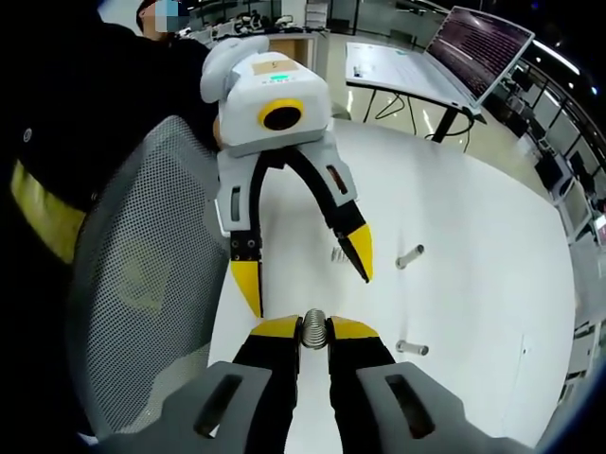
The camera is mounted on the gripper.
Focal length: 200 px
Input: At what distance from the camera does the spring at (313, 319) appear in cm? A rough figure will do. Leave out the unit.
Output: 12
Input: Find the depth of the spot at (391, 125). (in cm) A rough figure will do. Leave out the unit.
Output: 164
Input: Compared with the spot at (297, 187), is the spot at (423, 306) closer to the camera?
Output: Yes
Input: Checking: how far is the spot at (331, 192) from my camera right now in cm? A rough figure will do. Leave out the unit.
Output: 15
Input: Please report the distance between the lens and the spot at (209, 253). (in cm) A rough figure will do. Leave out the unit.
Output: 26
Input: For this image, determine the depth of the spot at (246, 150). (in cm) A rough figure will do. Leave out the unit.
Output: 13
